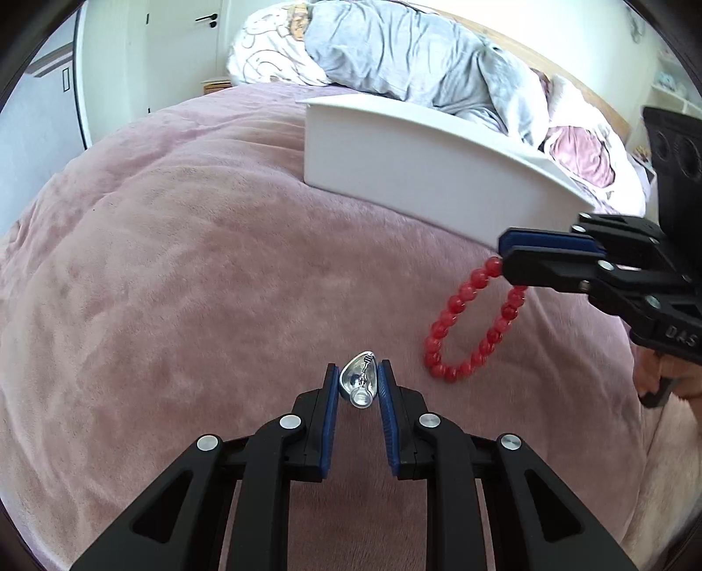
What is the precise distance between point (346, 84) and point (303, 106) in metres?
0.425

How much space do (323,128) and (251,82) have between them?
739mm

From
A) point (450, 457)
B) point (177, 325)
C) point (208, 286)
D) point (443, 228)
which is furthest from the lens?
point (443, 228)

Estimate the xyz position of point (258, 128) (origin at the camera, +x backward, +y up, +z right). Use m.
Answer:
(-0.340, 0.274, -0.149)

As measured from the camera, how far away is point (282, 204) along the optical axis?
22.3 cm

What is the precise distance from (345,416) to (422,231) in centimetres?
17.4

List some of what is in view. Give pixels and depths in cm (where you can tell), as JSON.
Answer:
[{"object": "pink bed", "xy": [176, 272], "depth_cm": 15.8}, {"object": "silver pendant", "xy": [359, 382], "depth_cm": 11.7}, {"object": "red bracelet", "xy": [472, 325]}]

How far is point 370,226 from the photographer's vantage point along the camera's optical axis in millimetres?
228

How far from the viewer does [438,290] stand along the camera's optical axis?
195 mm

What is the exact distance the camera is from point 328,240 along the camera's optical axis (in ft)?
0.685

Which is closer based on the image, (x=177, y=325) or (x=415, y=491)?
(x=415, y=491)

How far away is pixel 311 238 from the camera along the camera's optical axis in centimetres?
20.6

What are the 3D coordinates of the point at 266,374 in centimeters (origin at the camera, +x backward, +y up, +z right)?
(-14.1, -4.0, -4.9)

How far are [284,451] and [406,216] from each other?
0.775 ft

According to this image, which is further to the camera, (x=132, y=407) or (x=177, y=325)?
(x=177, y=325)

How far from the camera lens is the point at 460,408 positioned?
0.478ft

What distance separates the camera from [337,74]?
653 mm

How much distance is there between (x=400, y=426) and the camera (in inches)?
3.10
